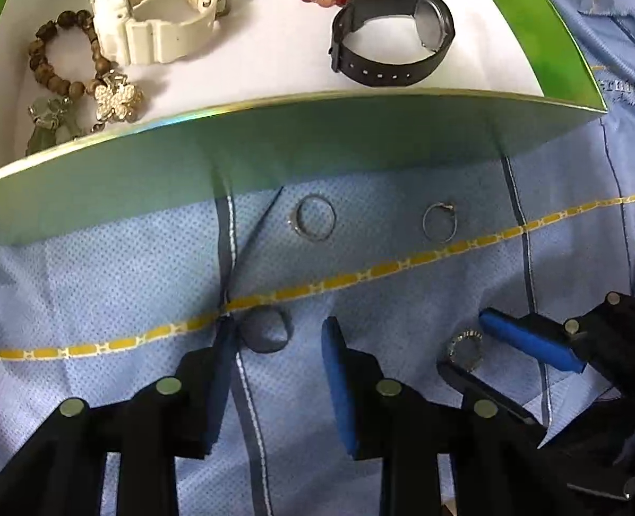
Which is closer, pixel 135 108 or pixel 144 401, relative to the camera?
pixel 144 401

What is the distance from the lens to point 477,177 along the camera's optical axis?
0.513ft

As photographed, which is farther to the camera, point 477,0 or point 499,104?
point 477,0

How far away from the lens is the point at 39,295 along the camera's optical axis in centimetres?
10.3

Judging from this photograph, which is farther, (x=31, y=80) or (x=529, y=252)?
(x=529, y=252)

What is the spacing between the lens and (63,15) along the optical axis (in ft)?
0.327

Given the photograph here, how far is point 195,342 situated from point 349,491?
0.098m

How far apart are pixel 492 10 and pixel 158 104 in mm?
195

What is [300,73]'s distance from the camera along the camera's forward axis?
0.135 meters

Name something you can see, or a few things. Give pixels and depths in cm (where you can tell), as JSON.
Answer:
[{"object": "blue cloth", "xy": [66, 288], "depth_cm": 10.7}, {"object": "white watch", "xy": [156, 23], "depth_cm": 9.1}, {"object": "plain ring", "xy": [265, 330]}]

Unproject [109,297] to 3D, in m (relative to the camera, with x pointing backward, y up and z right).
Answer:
(-0.112, -0.017, -0.083)

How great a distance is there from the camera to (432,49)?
144 mm

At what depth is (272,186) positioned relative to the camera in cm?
12.6

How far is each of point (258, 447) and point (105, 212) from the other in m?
0.111

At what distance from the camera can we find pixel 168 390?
0.073m

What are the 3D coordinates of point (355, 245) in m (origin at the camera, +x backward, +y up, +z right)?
(-0.138, 0.005, 0.016)

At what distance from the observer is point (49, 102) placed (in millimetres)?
98

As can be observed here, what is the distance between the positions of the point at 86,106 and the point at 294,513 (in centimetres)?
21.0
